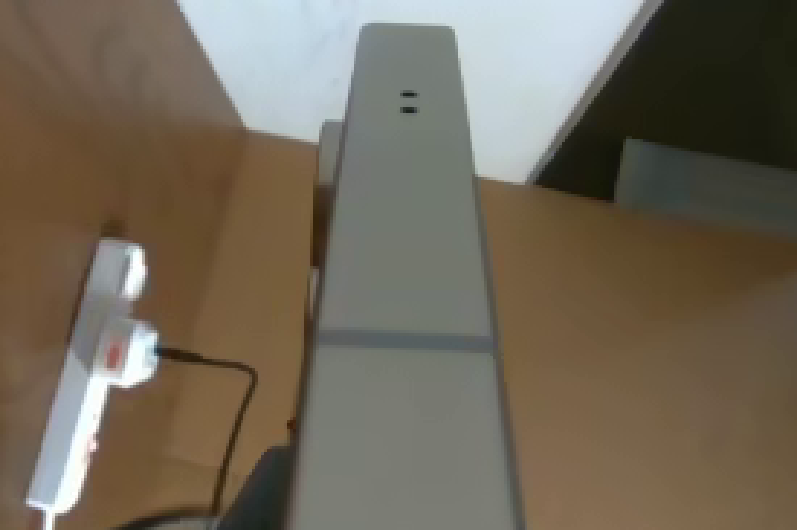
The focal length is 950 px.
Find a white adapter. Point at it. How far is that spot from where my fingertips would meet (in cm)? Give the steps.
Where the fingertips would meet: pixel (361, 496), depth ≈ 9.5 cm
White adapter: pixel (111, 360), depth ≈ 69.7 cm
Forward = object depth − fingertip depth = 69.7 − 9.5 = 60.2 cm
Right of the fingertips ≈ -19.1 cm
Down from the fingertips ≈ 11.3 cm
Total distance = √(forward² + right² + down²) = √(60.2² + (-19.1)² + 11.3²) = 64.2 cm
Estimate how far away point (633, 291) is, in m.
1.117
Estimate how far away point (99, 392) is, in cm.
74.0
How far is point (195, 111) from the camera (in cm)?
94.0
